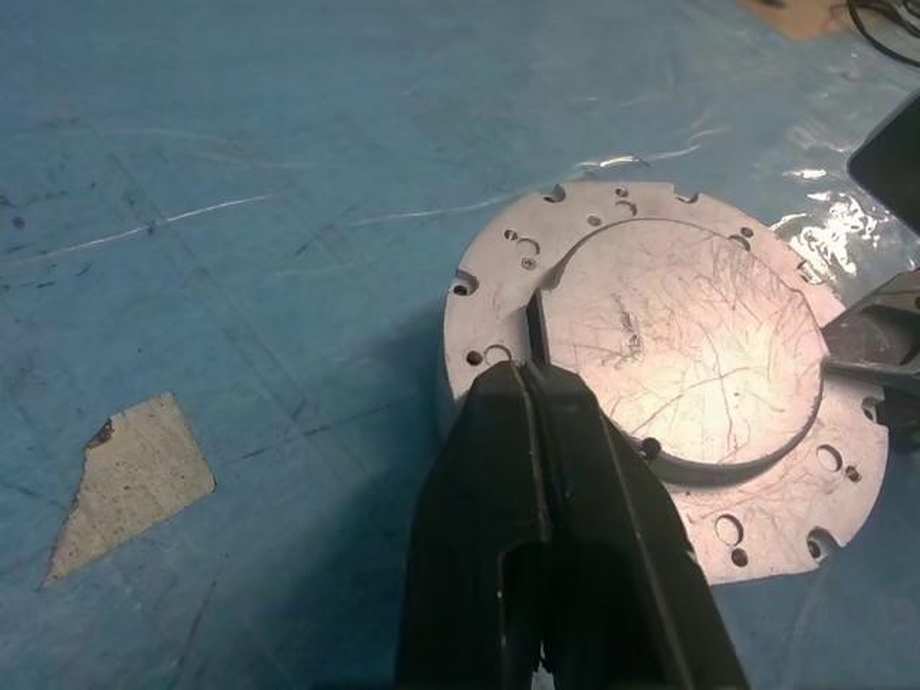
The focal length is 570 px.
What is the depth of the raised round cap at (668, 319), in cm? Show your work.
True size ≈ 6.0 cm
Endpoints: (585, 240), (797, 442)
Size in the image = √((797 − 585)² + (442 − 240)²) = 293 px
Depth = focal length × true size / size in the image = 570 × 6.0 / 293 = 11.7 cm
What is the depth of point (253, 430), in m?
0.119
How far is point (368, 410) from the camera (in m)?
0.131
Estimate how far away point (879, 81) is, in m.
0.439
